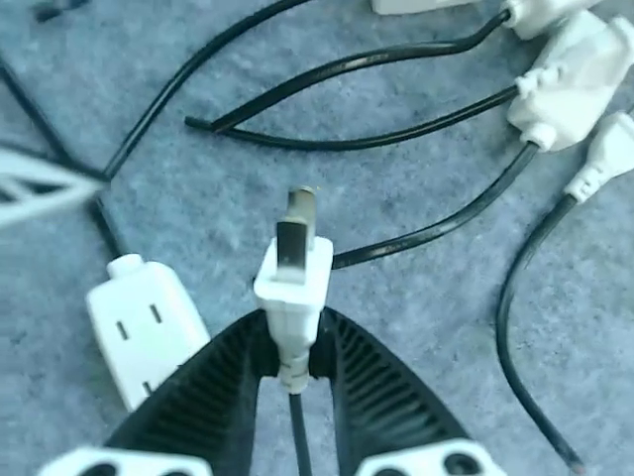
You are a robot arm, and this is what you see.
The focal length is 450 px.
How far does the spot at [505, 70] lie from the point of view of this shot? Use inches. Round it.
7 inches
Can you tell if the spot at [242, 19] is closer to the camera than the free outlet socket at [147, 328]? Yes or no?
no
Compute the depth of the spot at [428, 350] in camera coordinates. Use inches. Round it.
7 inches
What's the camera depth reading for the spot at [445, 438]? Use inches. Round it.
3 inches
What's the straight distance from the spot at [505, 70] over to the free outlet socket at [147, 328]? Use inches. Round it.
7 inches
How far away does the spot at [20, 106] sit from the point where this was shot? Use inches. Round it.
7 inches
Range to the spot at [562, 145]? Use inches. Round it.
7 inches
